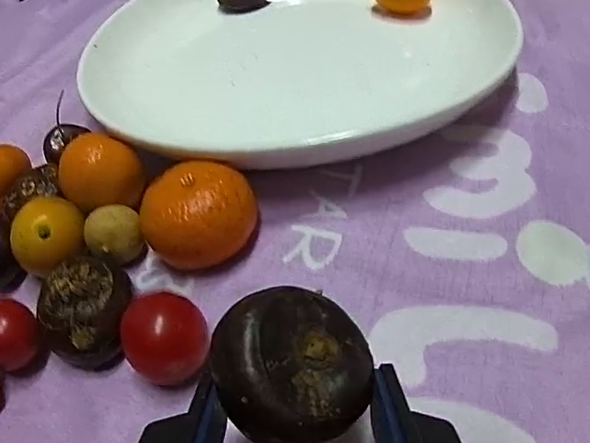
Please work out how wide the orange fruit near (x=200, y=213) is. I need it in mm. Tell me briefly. The orange fruit near (x=200, y=213) is approximately 44 mm in width.
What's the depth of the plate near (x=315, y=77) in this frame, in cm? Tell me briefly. The plate near (x=315, y=77) is at a depth of 25.1 cm.
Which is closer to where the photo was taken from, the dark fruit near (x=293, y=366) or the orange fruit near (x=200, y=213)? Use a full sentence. Measured from the camera, the closer of the dark fruit near (x=293, y=366) and the orange fruit near (x=200, y=213) is the dark fruit.
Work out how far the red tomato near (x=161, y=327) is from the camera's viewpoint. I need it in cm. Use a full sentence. The distance from the camera to the red tomato near (x=161, y=327) is 14.8 cm.
